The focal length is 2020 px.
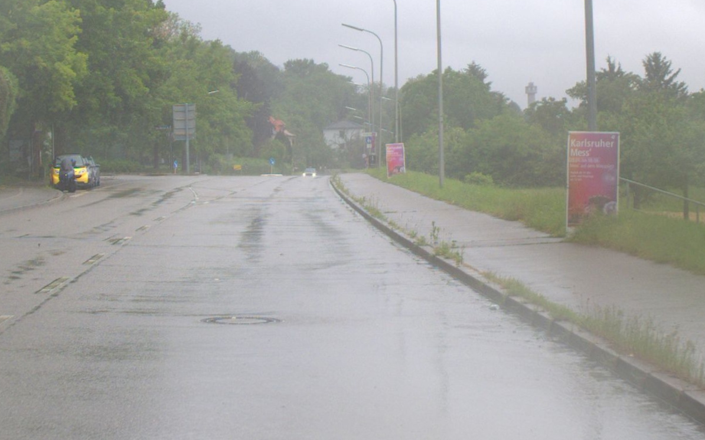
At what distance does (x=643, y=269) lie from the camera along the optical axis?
23303 mm

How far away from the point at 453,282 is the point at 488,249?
15.7 ft

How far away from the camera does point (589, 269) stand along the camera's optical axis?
23880 millimetres

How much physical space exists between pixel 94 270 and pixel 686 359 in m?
14.3

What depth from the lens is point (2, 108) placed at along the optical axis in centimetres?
7046

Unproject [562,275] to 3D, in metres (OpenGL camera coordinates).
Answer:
(2.37, -0.63, -23.02)

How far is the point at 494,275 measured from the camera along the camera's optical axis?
77.6 feet

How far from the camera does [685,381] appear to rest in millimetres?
12873

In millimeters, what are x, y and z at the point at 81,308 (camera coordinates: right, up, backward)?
(-2627, -860, -19591)

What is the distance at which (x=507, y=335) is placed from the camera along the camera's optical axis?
17357 mm

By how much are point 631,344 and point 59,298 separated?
26.5ft

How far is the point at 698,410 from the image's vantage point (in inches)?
471

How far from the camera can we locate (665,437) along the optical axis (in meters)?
11.2

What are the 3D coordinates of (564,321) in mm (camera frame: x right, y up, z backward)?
(1766, -846, -17020)

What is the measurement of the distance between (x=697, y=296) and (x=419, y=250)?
1310cm

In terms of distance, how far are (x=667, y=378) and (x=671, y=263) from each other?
11.1 metres

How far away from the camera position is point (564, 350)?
16.9 m

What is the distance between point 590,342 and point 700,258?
26.0ft
